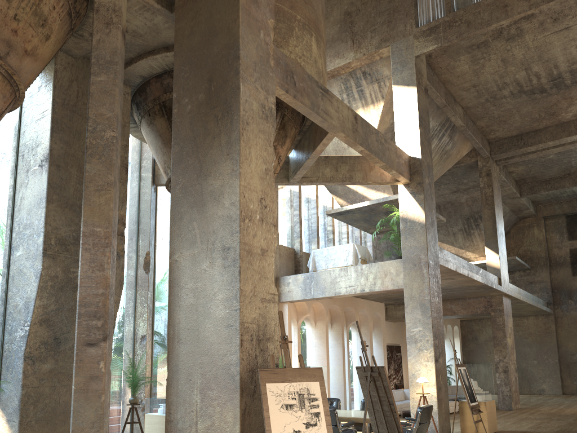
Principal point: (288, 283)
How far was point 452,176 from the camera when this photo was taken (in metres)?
19.5

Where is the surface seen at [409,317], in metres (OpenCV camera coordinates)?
(2.71, 0.76, 11.06)

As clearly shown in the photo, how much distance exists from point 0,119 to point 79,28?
6.71ft

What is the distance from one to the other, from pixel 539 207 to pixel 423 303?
17.6 meters

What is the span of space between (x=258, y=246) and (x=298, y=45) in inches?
185

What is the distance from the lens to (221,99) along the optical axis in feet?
17.9

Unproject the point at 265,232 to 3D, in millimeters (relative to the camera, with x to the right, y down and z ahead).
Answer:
(-248, -552, 5372)

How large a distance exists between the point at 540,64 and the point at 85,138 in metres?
11.8

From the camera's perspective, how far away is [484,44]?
40.3 ft

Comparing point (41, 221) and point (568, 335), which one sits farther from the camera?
point (568, 335)

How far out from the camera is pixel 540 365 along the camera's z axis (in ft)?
79.2

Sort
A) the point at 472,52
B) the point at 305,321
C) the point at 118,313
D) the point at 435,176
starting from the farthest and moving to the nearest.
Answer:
the point at 305,321 → the point at 118,313 → the point at 435,176 → the point at 472,52

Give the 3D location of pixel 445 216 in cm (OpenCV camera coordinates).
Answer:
(742, -317, 2332)

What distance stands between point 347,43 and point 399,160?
4.21 m

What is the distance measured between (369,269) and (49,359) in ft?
24.9

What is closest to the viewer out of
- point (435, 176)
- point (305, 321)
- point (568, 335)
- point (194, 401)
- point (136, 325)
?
point (194, 401)

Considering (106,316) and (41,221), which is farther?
(41,221)

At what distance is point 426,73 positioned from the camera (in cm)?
1293

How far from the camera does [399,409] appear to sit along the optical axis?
1520cm

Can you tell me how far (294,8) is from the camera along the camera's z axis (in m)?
8.32

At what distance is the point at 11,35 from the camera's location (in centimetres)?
544

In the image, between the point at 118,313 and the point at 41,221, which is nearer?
the point at 41,221

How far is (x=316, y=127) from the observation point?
9600 mm
